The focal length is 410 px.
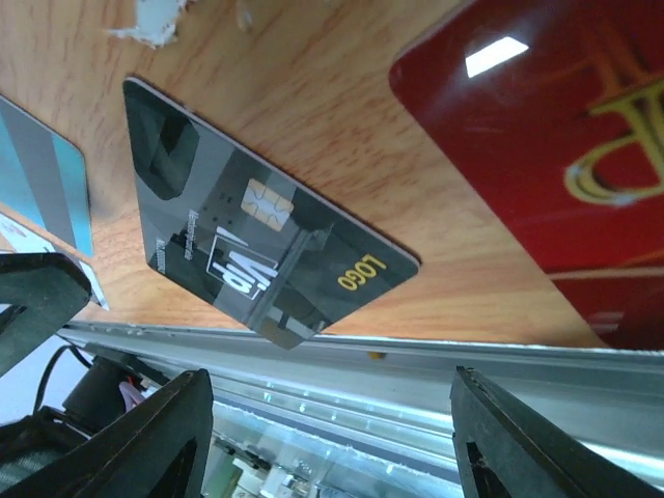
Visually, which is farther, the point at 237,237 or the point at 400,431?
the point at 400,431

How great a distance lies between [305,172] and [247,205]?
0.72 inches

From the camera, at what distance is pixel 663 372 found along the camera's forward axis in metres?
0.082

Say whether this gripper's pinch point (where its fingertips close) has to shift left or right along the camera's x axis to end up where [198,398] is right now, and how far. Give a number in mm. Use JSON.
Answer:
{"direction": "left", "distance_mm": 30}

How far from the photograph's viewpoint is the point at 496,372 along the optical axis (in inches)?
4.15

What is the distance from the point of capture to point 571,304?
0.057 meters

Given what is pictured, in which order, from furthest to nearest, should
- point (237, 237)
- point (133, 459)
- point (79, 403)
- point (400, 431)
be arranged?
1. point (79, 403)
2. point (400, 431)
3. point (237, 237)
4. point (133, 459)

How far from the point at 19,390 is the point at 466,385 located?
0.789 meters

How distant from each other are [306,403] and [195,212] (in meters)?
0.132

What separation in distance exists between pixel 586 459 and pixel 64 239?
0.169m

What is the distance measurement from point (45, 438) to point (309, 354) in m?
0.372

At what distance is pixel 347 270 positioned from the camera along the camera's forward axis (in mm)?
76

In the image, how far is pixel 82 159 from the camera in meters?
0.089

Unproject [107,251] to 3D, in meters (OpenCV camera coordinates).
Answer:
(-0.077, 0.002, 0.141)

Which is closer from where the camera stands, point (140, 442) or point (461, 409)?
point (140, 442)

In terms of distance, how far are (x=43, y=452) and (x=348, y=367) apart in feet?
1.287

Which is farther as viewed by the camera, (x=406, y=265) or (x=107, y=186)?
(x=107, y=186)

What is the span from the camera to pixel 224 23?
4.5cm

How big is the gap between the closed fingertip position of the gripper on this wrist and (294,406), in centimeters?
12.1

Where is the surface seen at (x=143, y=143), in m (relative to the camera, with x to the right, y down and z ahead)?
(-0.033, -0.018, 0.072)

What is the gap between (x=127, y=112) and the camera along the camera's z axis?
6.7 cm

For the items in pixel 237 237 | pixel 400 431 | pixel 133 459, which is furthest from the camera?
pixel 400 431

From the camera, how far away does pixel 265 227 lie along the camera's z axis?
0.077 m

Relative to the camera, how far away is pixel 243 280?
0.343 ft

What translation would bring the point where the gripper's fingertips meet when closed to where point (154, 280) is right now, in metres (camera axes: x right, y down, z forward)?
(-0.063, -0.022, 0.049)

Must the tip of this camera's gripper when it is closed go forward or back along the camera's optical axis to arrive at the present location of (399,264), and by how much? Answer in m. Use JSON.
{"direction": "back", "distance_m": 0.029}

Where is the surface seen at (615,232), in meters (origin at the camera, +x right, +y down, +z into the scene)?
(0.031, -0.001, 0.044)
